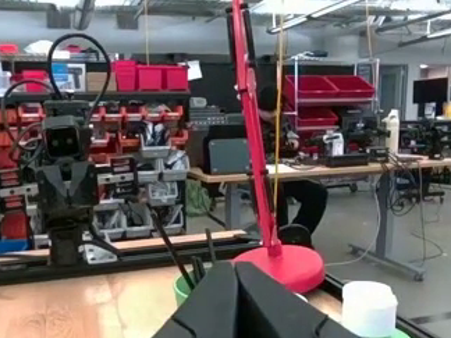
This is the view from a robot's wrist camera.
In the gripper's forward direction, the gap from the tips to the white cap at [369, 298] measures 4in.
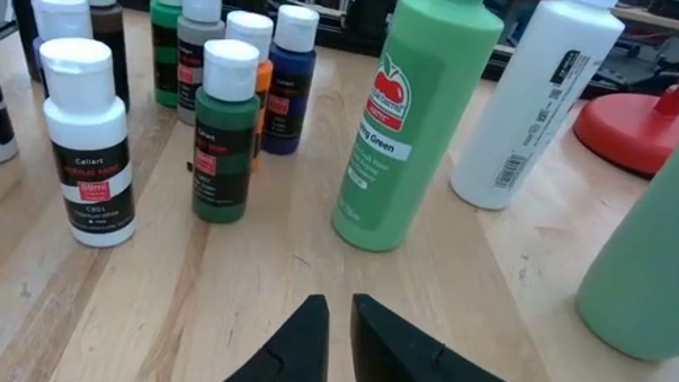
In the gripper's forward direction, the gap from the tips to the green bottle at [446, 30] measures 4in.
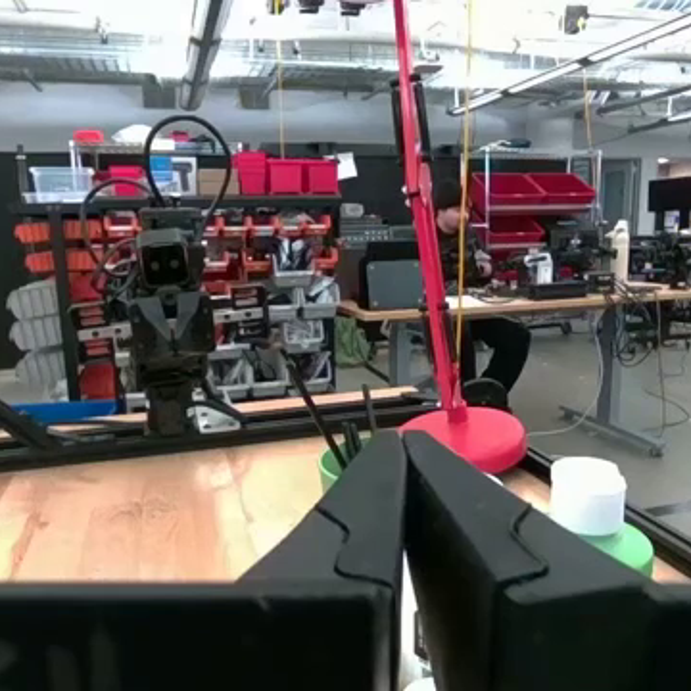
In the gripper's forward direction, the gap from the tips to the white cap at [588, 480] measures 4in.
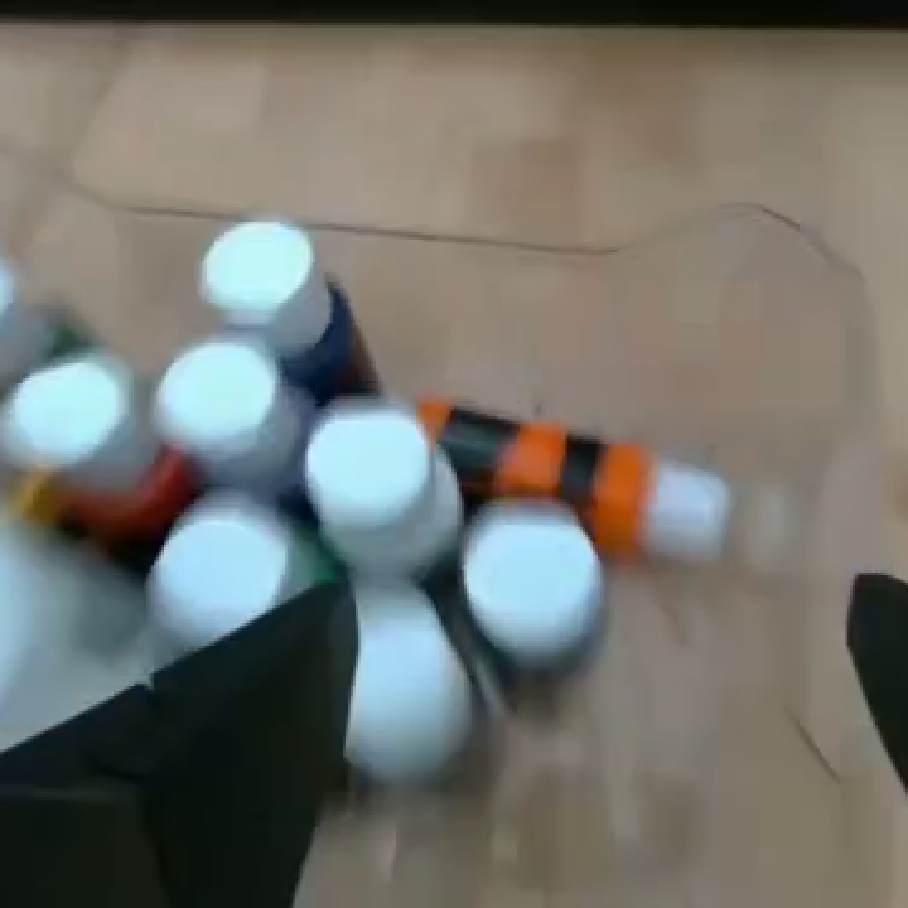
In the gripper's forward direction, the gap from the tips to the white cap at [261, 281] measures 4in.
